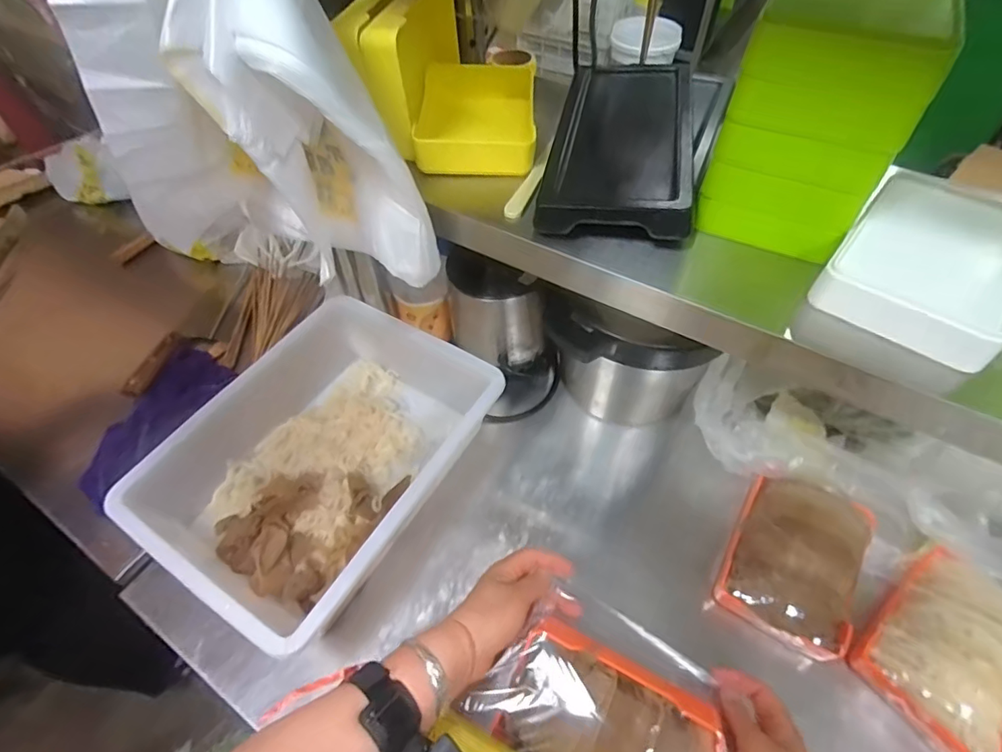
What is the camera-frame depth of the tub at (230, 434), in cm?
59.4
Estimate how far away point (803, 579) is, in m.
0.514
